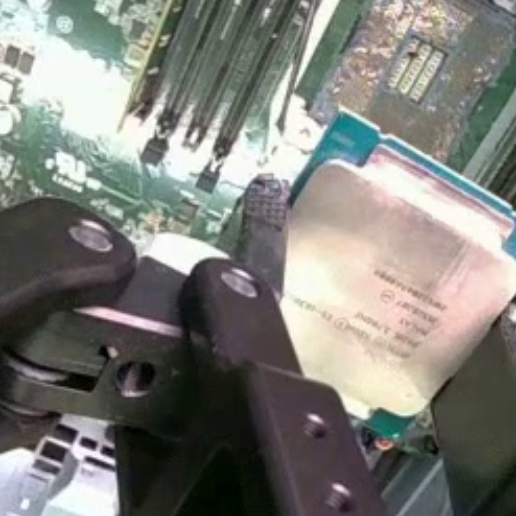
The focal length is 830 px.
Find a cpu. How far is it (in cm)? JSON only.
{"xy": [400, 278], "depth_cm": 14.4}
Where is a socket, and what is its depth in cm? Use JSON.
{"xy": [433, 40], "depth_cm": 27.0}
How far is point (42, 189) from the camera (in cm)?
30.5
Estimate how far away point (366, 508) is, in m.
0.08
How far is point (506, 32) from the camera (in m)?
0.27
